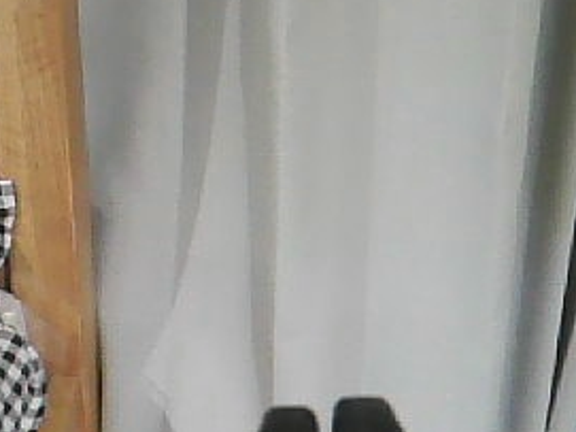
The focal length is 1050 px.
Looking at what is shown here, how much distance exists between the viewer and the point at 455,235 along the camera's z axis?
99.8 centimetres

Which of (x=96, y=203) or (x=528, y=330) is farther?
(x=528, y=330)

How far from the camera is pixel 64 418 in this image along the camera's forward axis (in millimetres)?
1013

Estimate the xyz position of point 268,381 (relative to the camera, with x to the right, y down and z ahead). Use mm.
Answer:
(-19, 167, 1062)

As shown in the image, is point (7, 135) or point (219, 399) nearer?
point (7, 135)

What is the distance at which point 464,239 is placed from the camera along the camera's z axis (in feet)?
3.28

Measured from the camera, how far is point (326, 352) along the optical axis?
40.26 inches

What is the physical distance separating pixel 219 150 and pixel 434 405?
1.118ft

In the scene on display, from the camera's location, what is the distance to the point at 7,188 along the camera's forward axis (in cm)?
90.5

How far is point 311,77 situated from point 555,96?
11.22 inches

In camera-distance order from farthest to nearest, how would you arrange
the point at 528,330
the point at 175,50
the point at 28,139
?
the point at 528,330 > the point at 175,50 > the point at 28,139

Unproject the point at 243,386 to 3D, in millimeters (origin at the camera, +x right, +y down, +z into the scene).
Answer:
(-46, 176, 1090)

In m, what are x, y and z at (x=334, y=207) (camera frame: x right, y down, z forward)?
(0.043, -0.007, 0.973)

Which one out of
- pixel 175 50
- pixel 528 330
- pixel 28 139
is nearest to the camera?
pixel 28 139

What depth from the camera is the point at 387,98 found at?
3.134 ft

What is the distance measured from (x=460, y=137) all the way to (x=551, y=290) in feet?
0.91

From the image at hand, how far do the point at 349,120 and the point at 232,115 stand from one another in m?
0.11

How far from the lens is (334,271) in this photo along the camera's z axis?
39.23 inches

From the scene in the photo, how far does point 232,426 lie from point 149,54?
0.40 m

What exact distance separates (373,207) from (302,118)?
12.7cm

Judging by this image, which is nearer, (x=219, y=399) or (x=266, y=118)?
(x=266, y=118)

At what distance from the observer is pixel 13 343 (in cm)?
89.9

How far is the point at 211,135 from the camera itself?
38.39 inches
